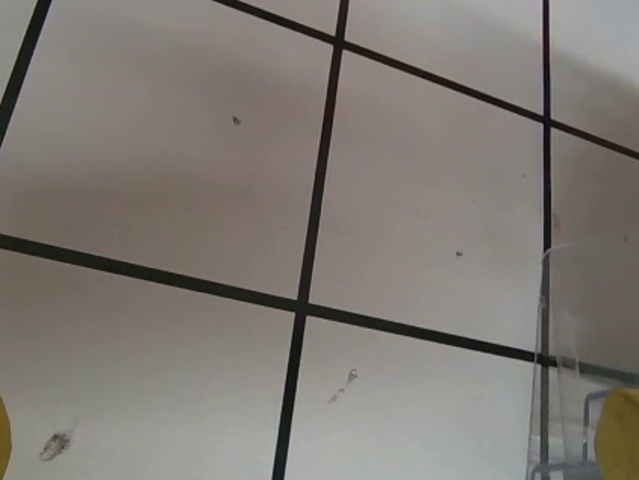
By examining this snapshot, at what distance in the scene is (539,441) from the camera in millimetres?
219

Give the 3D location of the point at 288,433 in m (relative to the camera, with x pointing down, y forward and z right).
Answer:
(0.057, 0.182, -0.009)

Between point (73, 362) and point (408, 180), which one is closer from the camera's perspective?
point (73, 362)

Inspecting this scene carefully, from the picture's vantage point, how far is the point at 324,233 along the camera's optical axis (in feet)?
0.66

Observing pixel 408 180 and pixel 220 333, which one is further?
pixel 408 180

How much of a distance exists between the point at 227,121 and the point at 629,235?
180 mm

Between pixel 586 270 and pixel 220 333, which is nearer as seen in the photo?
pixel 220 333

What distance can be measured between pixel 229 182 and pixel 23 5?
8.3 centimetres

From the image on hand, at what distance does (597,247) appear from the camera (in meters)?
0.25

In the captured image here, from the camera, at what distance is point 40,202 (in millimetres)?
166

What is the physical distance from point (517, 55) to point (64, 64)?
185 mm

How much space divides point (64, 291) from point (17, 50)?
0.07 meters

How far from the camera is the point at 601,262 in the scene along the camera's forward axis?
25.1 centimetres

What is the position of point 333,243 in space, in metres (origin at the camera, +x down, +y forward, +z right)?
(0.001, 0.202, 0.005)

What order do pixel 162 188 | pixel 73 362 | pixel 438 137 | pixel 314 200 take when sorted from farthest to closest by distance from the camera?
1. pixel 438 137
2. pixel 314 200
3. pixel 162 188
4. pixel 73 362

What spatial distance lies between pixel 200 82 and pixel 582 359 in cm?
17.5

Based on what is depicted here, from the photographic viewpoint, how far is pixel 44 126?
0.557ft

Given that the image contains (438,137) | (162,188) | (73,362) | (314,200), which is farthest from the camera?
(438,137)

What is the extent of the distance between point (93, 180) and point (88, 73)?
3.5cm

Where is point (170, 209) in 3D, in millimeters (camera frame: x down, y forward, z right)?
(-9, 181, -46)

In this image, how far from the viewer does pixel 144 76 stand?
18.6cm

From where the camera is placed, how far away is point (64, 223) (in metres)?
0.17

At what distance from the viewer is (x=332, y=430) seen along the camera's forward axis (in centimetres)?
18.8
